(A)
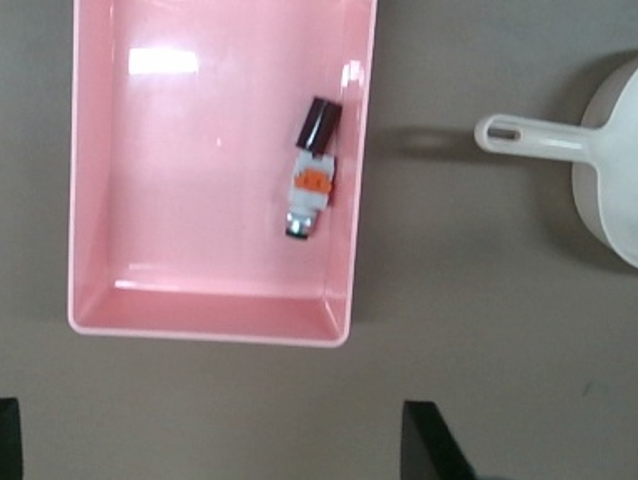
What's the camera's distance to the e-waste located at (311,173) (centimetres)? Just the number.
60.8
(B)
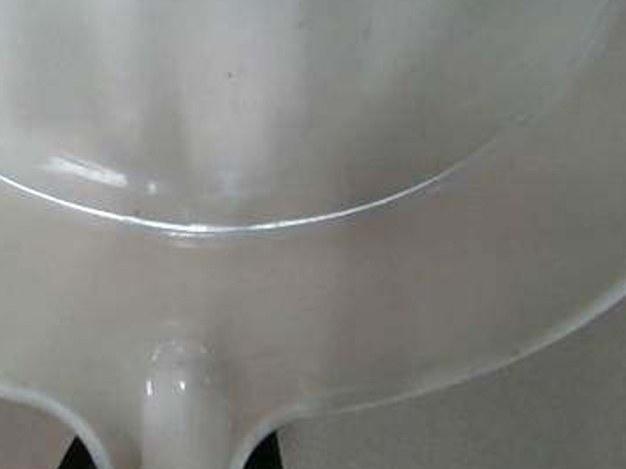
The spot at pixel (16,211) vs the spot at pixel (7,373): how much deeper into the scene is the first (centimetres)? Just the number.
3.6
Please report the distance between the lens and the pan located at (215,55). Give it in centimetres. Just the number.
16.8
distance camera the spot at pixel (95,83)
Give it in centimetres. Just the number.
16.9
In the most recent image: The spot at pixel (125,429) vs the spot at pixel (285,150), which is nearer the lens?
spot at pixel (125,429)
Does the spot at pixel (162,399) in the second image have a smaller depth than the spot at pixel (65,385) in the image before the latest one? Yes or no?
Yes.
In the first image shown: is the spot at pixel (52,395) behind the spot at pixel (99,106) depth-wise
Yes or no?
Yes.
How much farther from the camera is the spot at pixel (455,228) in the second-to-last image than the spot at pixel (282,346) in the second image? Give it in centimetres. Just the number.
51.0
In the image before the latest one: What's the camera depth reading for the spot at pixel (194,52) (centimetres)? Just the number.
60.1
